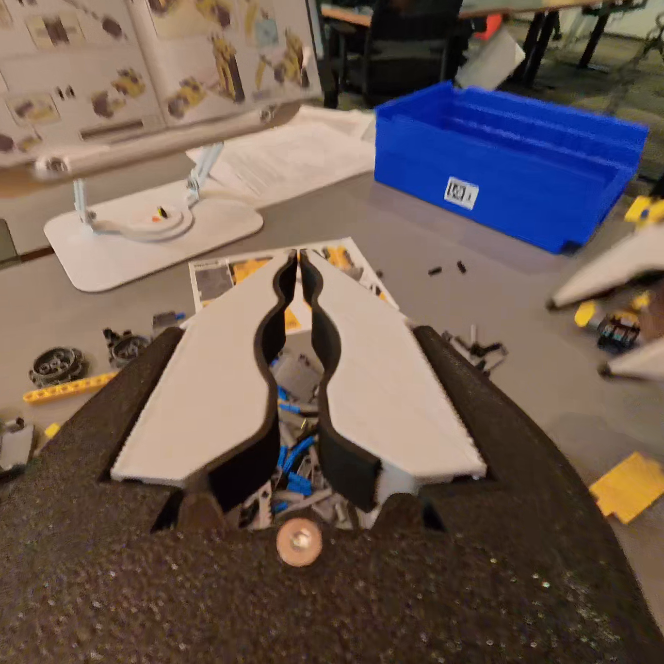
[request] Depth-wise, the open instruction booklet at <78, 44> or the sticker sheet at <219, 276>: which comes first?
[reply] The open instruction booklet is the nearer one.
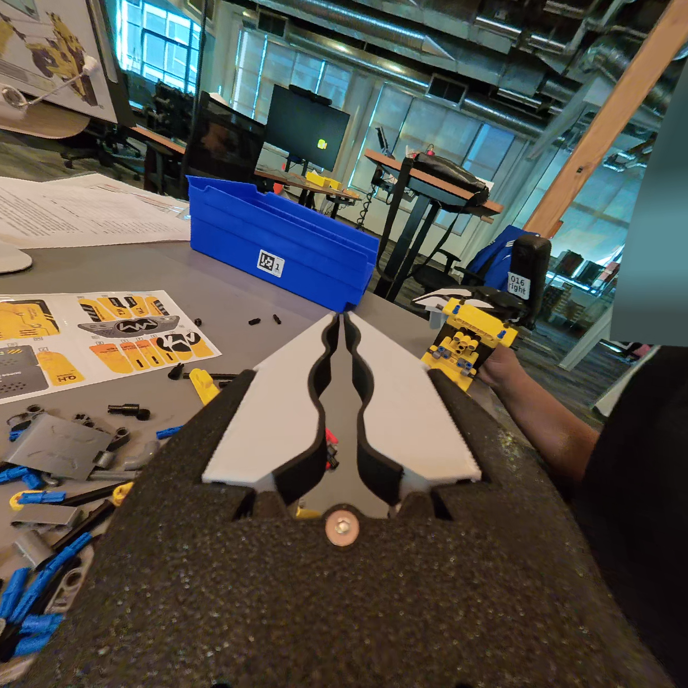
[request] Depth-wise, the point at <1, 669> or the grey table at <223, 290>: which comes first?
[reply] The point at <1, 669> is the nearer one.
